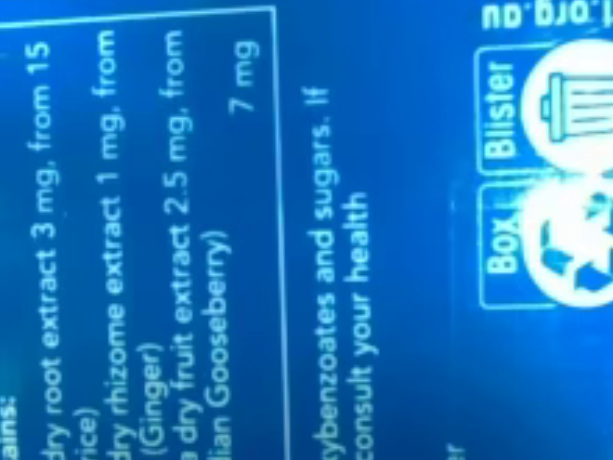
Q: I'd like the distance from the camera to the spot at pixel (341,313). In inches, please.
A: 2.5 inches
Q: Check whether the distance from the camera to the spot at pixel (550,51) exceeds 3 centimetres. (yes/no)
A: yes
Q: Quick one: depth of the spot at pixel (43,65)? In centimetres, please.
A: 6.1 centimetres
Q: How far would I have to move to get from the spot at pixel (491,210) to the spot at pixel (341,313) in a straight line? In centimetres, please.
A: 1.2 centimetres
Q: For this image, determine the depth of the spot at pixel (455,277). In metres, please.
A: 0.064 metres
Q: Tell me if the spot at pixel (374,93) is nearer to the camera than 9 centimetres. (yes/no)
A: yes
